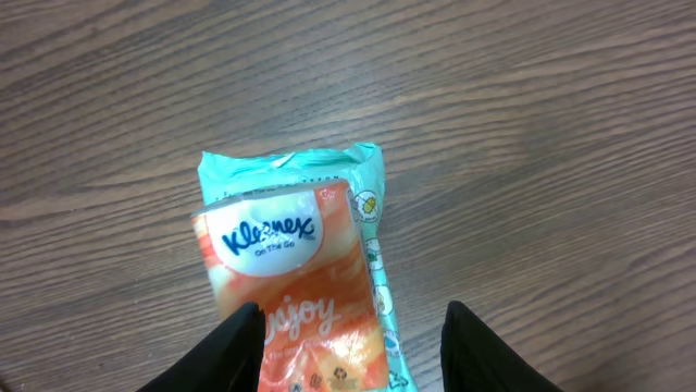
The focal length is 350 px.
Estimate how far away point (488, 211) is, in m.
0.259
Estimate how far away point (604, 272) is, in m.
0.265
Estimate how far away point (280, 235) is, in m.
0.116
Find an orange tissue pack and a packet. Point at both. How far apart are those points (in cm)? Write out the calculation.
Orange tissue pack: at (278, 234), depth ≈ 11.6 cm
Packet: at (231, 175), depth ≈ 14.7 cm
Gap across the image ≈ 3.4 cm
Depth gap = 14.7 − 11.6 = 3.1 cm
Distance = √(gap across the image² + depth gap²) = √(3.4² + 3.1²) = 4.6 cm
